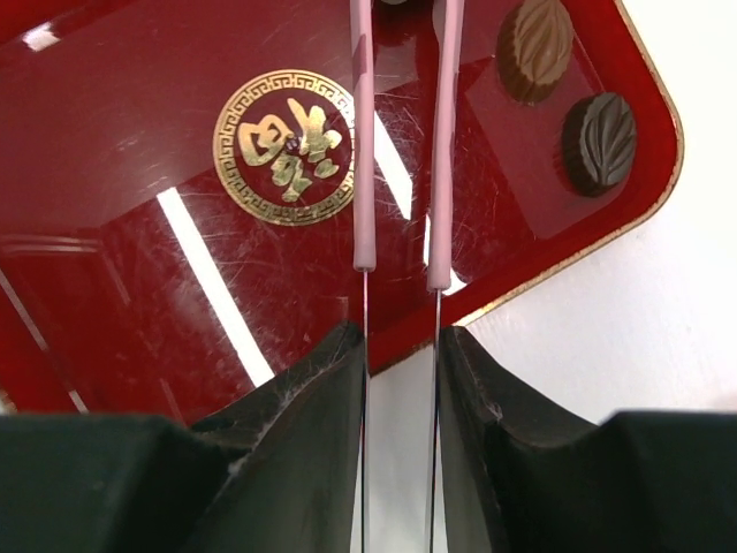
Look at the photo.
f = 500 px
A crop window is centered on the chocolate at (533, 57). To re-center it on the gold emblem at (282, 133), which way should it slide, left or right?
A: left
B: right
A

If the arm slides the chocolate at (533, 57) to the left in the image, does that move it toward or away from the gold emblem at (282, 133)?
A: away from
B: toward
B

